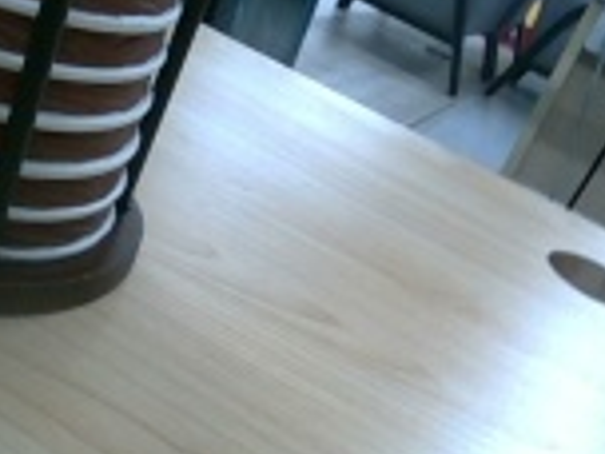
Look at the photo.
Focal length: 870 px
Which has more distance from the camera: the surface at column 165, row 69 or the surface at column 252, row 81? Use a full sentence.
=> When the surface at column 252, row 81 and the surface at column 165, row 69 are compared by camera distance, the farther is the surface at column 252, row 81.
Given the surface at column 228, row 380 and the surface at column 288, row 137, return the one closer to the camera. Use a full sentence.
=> For the surface at column 228, row 380 versus the surface at column 288, row 137, closer to the camera is the surface at column 228, row 380.
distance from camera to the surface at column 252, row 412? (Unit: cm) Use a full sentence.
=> From the look of it, the surface at column 252, row 412 is 23.8 cm from the camera.
